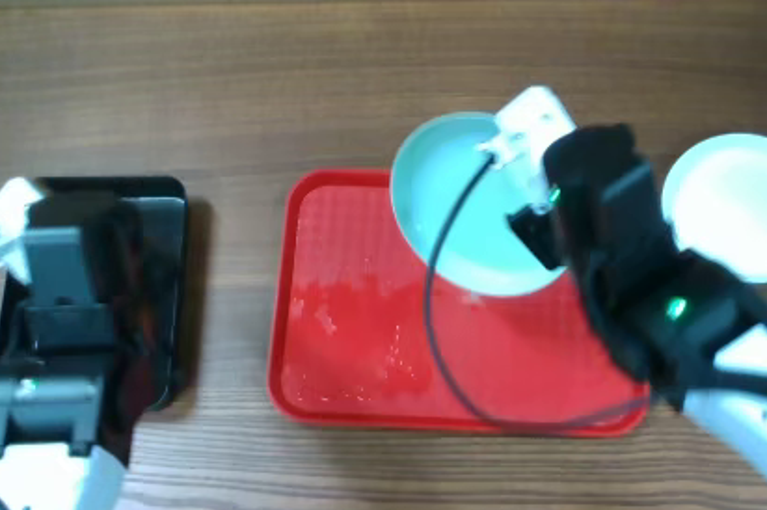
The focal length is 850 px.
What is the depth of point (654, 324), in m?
0.497
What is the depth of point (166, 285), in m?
0.650
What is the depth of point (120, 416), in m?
0.491
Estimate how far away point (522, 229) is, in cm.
64.7
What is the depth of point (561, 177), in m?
0.507
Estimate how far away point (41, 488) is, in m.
0.455
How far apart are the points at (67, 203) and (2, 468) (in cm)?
16.7
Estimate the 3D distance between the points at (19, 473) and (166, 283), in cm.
22.3
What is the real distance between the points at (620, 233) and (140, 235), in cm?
35.0
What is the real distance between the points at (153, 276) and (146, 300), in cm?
4.6
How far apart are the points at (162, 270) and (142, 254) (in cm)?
2.0
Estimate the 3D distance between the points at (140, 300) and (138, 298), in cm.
0.2
